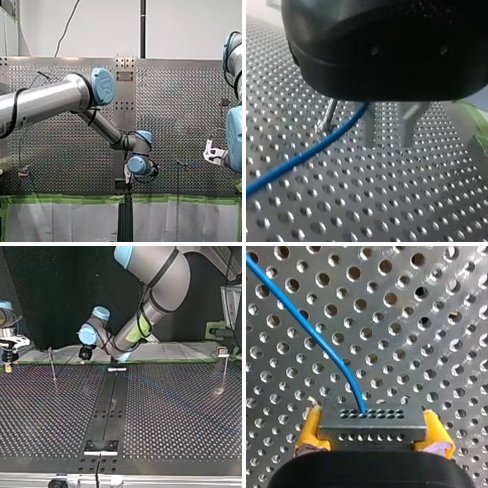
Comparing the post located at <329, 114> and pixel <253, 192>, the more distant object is the post located at <329, 114>.
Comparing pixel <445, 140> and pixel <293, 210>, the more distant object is pixel <445, 140>.
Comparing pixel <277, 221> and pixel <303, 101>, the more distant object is pixel <303, 101>.
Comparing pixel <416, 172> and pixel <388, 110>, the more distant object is pixel <388, 110>.
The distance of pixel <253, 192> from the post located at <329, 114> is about 0.129 m.
